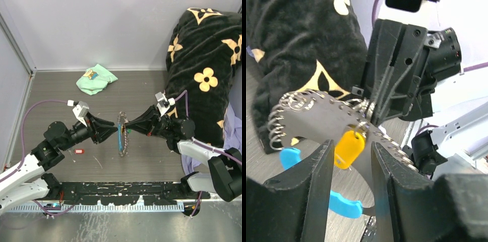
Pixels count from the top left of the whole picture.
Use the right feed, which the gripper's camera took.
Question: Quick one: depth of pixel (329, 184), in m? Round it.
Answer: 0.13 m or so.

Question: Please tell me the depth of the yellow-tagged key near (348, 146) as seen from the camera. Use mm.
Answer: The yellow-tagged key near (348, 146) sits about 176 mm away.

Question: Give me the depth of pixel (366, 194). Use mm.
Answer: About 477 mm from the camera.

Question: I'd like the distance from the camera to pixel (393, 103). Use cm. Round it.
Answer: 24 cm, roughly.

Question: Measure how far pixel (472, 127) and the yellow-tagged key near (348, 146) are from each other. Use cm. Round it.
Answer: Just about 34 cm.

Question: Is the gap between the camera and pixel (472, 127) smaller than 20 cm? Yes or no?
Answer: no

